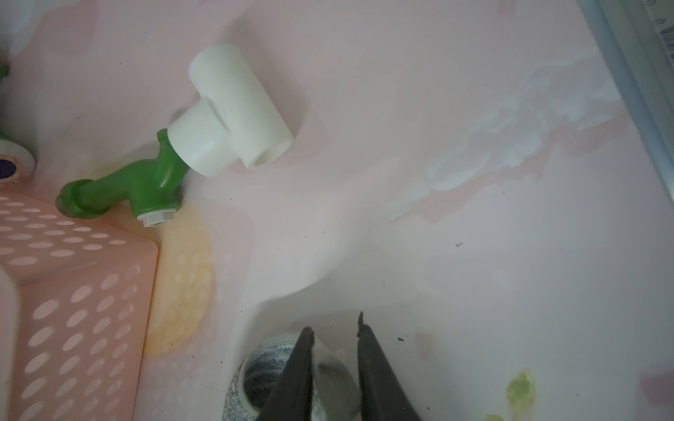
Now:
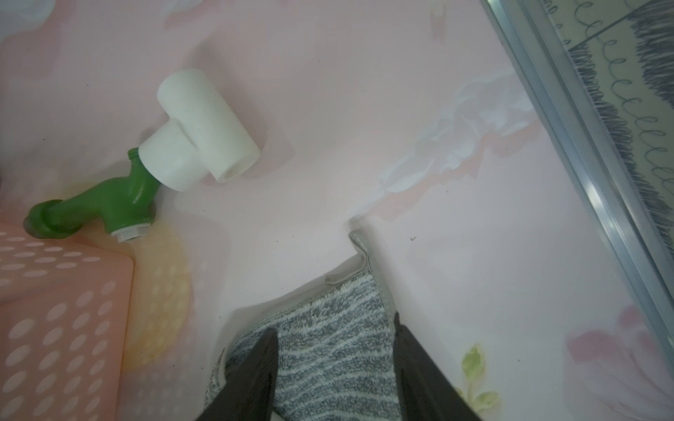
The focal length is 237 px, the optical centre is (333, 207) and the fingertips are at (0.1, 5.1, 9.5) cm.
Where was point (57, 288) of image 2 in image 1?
[82, 270]
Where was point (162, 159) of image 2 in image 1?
[191, 141]
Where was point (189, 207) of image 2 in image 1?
[216, 194]
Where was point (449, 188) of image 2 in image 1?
[505, 189]
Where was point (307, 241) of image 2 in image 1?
[337, 238]
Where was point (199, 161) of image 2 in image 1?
[229, 146]
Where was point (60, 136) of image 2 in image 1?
[93, 115]
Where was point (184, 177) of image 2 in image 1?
[213, 162]
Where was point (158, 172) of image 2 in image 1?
[186, 155]
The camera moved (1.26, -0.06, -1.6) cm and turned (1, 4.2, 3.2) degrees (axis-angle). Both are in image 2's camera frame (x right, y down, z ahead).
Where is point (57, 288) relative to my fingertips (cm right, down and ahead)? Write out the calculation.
Same point in image 1: (82, 270)
Lens distortion: small
Without the rotation = (82, 270) rotated by (-1, -4.2, -3.2) degrees = (45, 296)
Parallax in x = 45 - 57 = -12 px
Pixels from centre = 45 - 333 = -288 px
Depth = (focal length * move right - pixels from centre * move ahead) / parallax = (237 * 1.26 - (-288) * (-1.6)) / (-12) = (298.62 - 460.8) / (-12) = -162.18 / (-12) = 13.5 cm
Right of the camera ~ -15.9 cm
Down from the camera ~ 4.3 cm
From the fingertips = (right, down, depth) - fingertips = (-15.9, 4.3, 13.5) - (0.1, 5.1, 9.5) = (-16.0, -0.8, 4.0) cm
Between the fingers? no
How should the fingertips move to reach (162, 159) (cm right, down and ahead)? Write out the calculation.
Same point in image 1: (191, 141)
Lens distortion: small
Without the rotation = (191, 141) rotated by (-1, -4.2, -3.2) degrees = (163, 151)
Parallax in y = 151 - 159 = -8 px, too small to triangulate
Depth by eye ~ 14.6 cm
Right of the camera ~ -10.6 cm
Down from the camera ~ -2.8 cm
From the fingertips = (right, down, depth) - fingertips = (-10.6, -2.8, 14.6) - (0.1, 5.1, 9.5) = (-10.7, -7.9, 5.1) cm
Between the fingers? no
